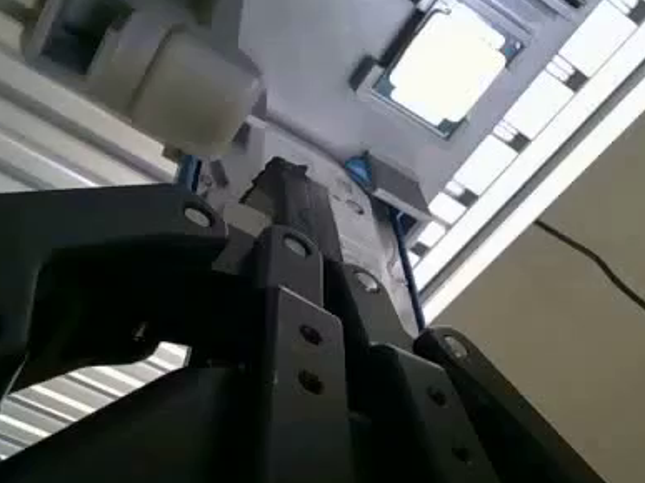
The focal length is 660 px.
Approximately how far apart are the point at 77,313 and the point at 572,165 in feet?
1.060

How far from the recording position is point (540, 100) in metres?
0.340

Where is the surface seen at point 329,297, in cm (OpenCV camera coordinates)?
(0.1, 1.0, 11.8)

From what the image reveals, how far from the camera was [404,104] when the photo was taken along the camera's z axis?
0.313 meters

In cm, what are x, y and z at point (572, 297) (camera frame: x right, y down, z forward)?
(55.6, 12.5, 152.1)

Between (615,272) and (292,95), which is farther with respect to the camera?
(615,272)

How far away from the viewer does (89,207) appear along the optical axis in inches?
3.67

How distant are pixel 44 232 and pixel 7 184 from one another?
0.945 ft

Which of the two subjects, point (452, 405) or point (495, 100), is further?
point (495, 100)

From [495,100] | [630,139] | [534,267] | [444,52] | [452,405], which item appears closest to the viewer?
[452,405]

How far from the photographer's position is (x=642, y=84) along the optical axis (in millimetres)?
340

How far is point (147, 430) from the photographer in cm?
7.1

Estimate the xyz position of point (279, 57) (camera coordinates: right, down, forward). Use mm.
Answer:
(-21, -87, 308)

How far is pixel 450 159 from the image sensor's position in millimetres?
345

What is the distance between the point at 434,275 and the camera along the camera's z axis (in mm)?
401

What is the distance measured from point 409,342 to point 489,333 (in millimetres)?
1507

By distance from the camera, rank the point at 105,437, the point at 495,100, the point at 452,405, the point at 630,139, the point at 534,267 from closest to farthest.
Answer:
the point at 105,437
the point at 452,405
the point at 495,100
the point at 630,139
the point at 534,267

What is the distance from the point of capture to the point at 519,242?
1.417 metres

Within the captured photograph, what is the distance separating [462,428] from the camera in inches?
3.45

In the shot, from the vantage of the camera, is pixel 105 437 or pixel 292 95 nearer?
pixel 105 437

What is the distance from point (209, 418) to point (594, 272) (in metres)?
1.530

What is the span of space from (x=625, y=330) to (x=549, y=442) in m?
1.651

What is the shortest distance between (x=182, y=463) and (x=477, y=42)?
0.269 meters
